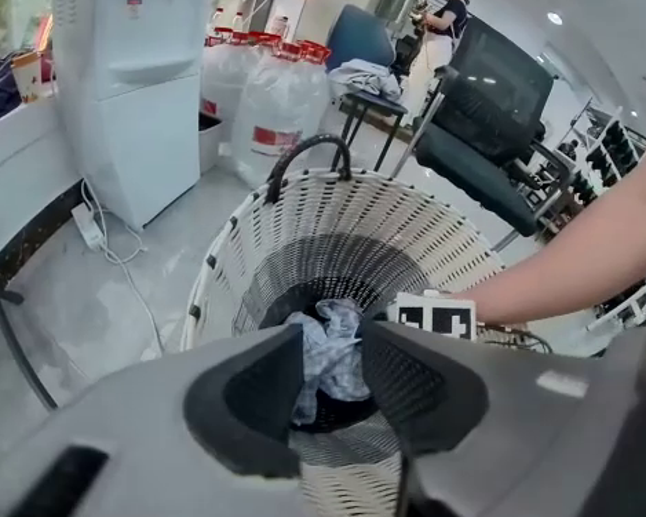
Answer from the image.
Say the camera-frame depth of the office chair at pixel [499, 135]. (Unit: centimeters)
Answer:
The camera is 61.7 cm from the office chair at pixel [499, 135].
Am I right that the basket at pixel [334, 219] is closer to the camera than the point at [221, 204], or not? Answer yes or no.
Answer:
Yes.
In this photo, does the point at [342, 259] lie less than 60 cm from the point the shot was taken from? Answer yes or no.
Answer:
Yes.
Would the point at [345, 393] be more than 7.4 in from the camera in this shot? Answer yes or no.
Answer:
Yes.
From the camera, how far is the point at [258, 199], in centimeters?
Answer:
Its depth is about 20.1 cm.
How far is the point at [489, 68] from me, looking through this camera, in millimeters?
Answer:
469 mm from the camera.
